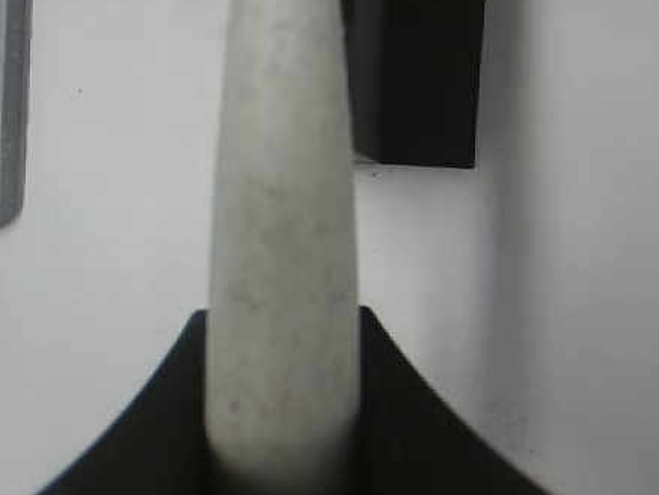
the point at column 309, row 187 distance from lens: 89 millimetres
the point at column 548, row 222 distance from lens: 243 millimetres
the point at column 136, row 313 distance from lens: 261 millimetres
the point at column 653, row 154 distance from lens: 237 millimetres
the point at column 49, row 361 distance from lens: 267 millimetres
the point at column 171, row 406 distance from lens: 91 millimetres
